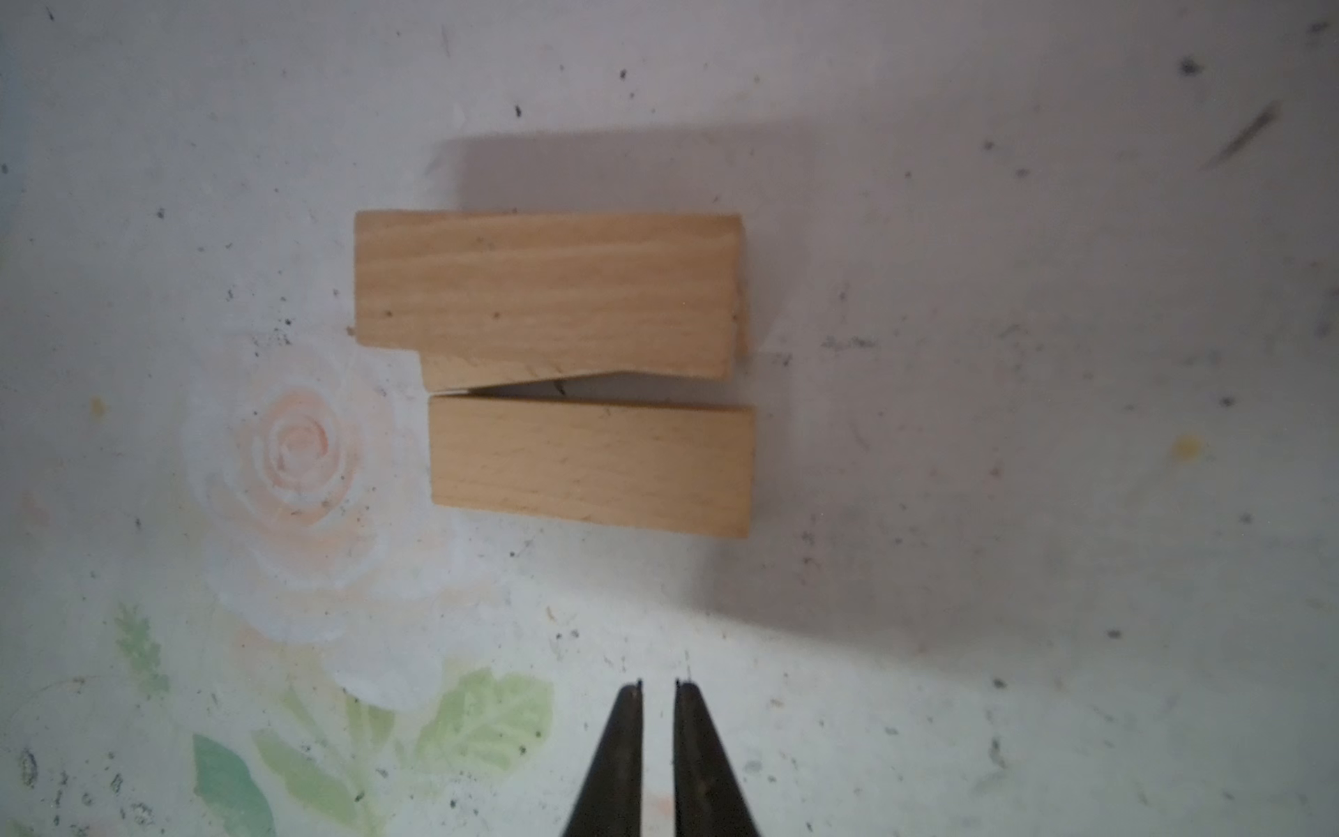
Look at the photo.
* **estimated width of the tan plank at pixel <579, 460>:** 24 mm.
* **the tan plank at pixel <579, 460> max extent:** 74 mm.
